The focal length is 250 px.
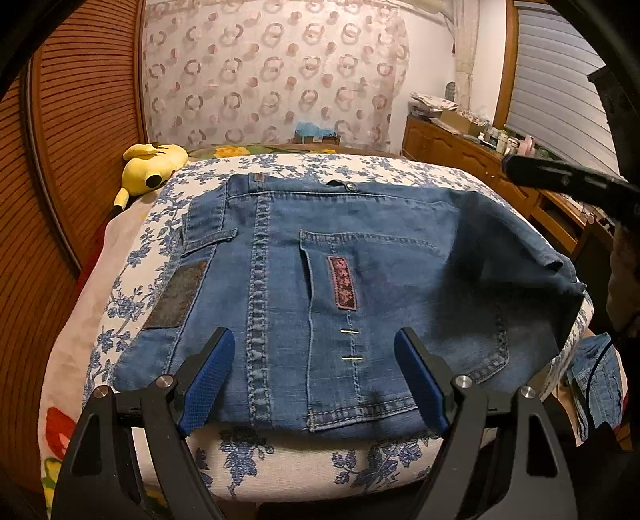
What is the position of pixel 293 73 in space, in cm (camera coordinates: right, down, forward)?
(-15.1, -146.8, 144.9)

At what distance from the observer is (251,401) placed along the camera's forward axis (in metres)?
0.11

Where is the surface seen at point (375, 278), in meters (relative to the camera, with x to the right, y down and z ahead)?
(0.044, 0.006, 0.173)

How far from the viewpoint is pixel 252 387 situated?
111 mm

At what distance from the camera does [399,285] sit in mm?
169

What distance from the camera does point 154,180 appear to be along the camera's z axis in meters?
0.63

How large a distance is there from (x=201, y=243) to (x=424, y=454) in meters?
0.22

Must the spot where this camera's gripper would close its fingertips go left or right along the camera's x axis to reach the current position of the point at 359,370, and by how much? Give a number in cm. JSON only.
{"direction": "right", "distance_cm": 2.6}

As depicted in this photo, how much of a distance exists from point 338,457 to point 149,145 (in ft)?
3.39

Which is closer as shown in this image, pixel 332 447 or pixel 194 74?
pixel 332 447

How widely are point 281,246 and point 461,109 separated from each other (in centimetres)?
221.0

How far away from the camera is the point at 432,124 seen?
158.7cm

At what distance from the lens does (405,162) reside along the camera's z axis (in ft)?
1.48

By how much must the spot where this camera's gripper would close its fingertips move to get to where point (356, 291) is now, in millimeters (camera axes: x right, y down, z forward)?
(29, -20, 35)

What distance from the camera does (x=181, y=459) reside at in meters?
0.04

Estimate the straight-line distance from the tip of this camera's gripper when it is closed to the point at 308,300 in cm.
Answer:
2.9

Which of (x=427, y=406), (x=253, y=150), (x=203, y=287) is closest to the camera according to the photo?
(x=427, y=406)

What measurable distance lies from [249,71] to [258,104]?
0.29 m

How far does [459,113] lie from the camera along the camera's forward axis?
1402mm

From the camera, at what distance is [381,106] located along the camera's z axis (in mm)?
1713

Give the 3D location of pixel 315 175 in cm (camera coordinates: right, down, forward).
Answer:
(0.3, -13.7, 34.8)

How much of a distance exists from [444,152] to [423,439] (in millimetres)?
1960

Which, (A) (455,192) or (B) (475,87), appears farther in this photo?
(B) (475,87)

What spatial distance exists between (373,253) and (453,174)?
16.33 inches

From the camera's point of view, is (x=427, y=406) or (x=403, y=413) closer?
(x=427, y=406)

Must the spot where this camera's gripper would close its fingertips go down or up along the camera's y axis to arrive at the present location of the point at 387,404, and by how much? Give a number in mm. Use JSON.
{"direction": "down", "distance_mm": 37}

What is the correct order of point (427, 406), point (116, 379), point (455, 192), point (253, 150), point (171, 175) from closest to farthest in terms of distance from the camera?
point (427, 406)
point (116, 379)
point (455, 192)
point (171, 175)
point (253, 150)
